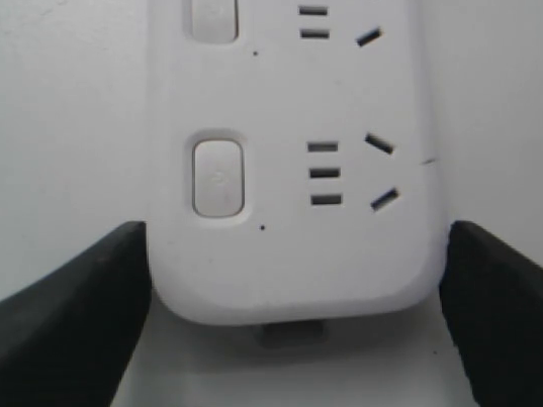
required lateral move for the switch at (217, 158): left
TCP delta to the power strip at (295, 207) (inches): 0.1 left; 0.7 up; 0.0 forward
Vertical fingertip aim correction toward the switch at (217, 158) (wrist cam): up
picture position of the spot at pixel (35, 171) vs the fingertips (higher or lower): higher
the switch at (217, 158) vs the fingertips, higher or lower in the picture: higher
